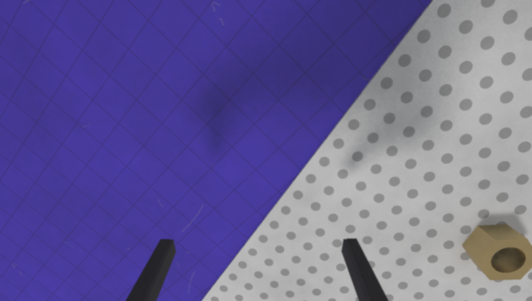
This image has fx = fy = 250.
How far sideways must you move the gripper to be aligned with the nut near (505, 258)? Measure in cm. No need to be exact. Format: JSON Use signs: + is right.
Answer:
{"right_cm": 17}
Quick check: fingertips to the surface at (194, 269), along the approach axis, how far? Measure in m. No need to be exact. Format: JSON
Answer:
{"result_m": 0.06}
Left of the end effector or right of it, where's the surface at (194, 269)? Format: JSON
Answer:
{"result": "left"}
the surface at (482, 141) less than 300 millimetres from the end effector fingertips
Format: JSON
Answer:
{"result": true}
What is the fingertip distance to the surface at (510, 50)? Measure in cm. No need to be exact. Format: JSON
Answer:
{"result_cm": 18}
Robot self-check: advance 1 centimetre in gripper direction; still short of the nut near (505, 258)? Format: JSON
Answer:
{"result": true}
